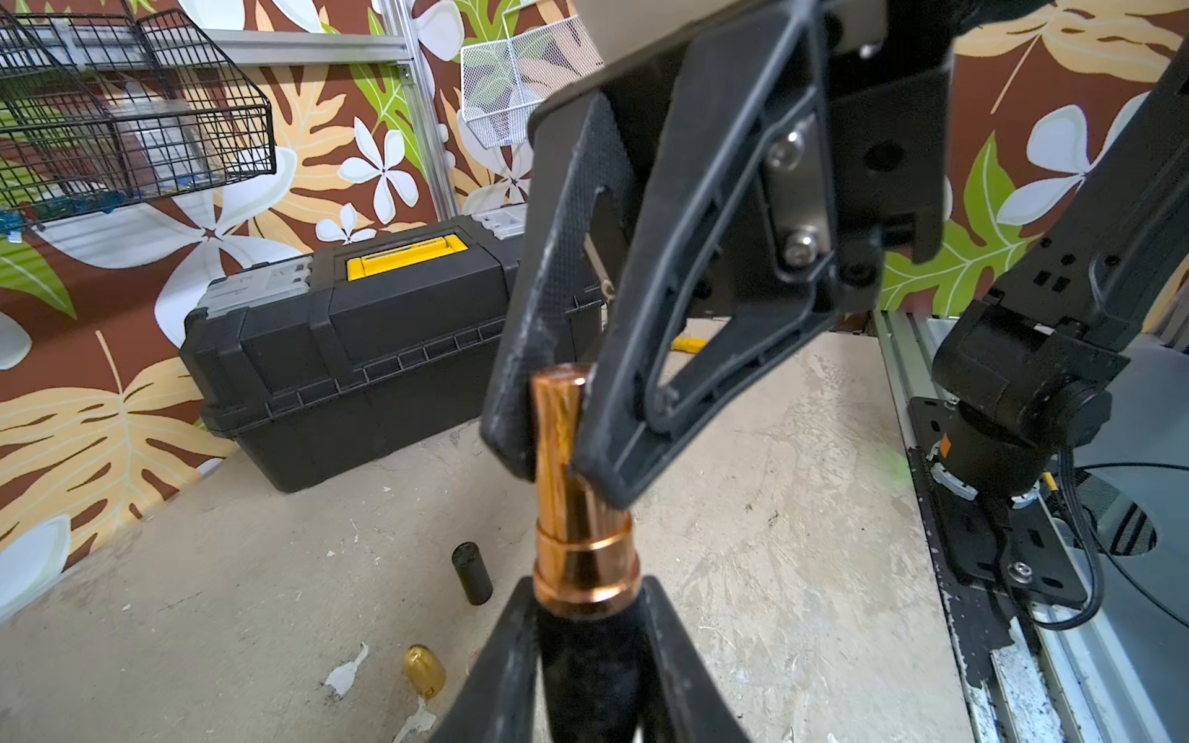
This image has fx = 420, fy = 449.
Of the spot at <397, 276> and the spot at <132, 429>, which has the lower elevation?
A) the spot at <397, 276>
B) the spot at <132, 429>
B
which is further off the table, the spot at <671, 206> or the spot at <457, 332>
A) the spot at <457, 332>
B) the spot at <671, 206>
B
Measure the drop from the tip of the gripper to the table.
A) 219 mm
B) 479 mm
A
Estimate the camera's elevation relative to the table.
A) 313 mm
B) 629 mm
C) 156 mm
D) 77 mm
A
